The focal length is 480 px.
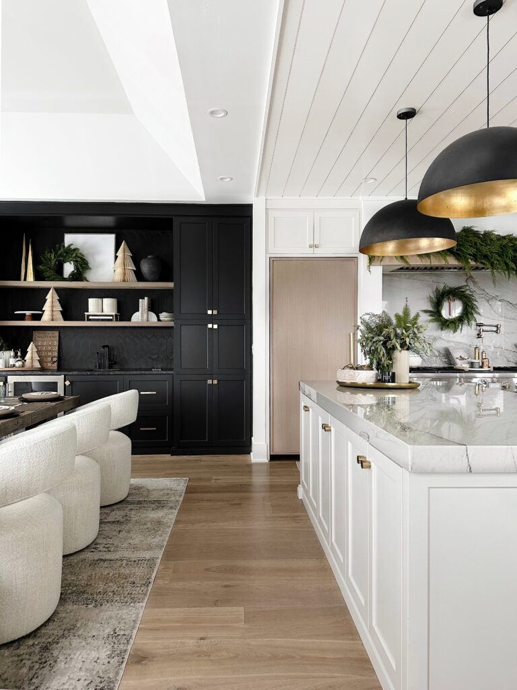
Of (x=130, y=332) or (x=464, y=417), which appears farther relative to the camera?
(x=130, y=332)

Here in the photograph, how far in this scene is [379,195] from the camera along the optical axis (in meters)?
4.48

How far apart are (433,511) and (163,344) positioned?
14.4 feet

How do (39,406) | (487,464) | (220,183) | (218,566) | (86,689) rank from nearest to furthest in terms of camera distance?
(487,464)
(86,689)
(218,566)
(39,406)
(220,183)

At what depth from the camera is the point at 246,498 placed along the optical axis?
3441 millimetres

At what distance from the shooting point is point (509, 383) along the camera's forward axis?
4.18 m

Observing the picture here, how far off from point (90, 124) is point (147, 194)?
2.46ft

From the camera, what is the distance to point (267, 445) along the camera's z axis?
15.0 feet

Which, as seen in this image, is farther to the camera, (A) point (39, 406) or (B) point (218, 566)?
(A) point (39, 406)

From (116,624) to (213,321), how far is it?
3159mm

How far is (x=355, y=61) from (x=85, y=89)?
252cm

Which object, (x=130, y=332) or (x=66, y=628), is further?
(x=130, y=332)

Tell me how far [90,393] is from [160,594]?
9.55ft

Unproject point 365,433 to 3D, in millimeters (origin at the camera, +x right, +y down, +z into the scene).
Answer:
(351, 290, 1562)

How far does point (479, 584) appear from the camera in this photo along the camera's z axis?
1.17 meters

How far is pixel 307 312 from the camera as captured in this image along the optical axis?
4.60m

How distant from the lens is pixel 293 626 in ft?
6.13

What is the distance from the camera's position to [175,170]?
14.5ft

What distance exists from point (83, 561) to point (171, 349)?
3.05m

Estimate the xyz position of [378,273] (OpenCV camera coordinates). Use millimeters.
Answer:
(1142, -675, 4539)

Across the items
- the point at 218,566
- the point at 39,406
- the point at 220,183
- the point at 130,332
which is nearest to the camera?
the point at 218,566

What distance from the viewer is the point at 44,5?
9.35ft

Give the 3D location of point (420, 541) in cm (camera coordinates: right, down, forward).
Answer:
(40, 48, 117)
